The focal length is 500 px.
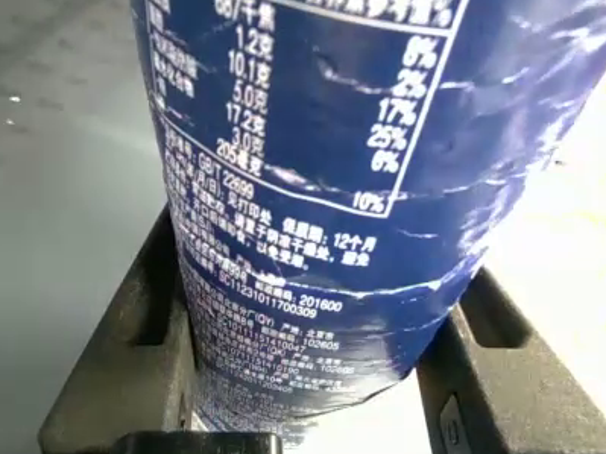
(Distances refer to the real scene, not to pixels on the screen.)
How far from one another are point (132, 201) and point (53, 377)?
88 millimetres

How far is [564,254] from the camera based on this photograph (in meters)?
0.273

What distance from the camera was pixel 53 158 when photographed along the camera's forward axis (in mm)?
230

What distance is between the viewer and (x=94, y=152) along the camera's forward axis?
0.241 metres

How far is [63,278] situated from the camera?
0.658ft

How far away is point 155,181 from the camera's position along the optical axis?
0.793 ft

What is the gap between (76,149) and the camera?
239 millimetres

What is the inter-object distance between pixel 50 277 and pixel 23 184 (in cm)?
5.0

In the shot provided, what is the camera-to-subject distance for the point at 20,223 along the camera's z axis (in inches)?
8.25

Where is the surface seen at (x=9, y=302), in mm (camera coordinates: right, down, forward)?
(-118, 31, 189)

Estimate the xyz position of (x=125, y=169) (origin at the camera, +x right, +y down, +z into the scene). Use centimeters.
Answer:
(-8.9, -2.9, 24.1)

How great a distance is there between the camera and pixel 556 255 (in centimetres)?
27.1

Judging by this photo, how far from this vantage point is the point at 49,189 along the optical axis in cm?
22.2

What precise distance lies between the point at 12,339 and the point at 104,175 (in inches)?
3.48

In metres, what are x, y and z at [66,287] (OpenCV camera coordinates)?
(-0.099, 0.025, 0.199)
